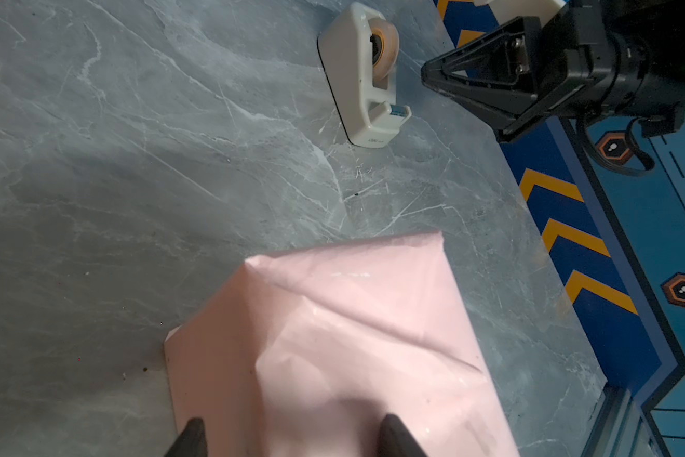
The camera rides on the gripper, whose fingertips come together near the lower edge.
> How far forward must the end effector still travel before its fingertips draw level with the paper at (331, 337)? Use mm.
About 9 mm.
> Do I correct left or right to get aligned with the paper?
Right.
> Up or down relative to the camera picture to get the arm pointing at the paper?
Up.
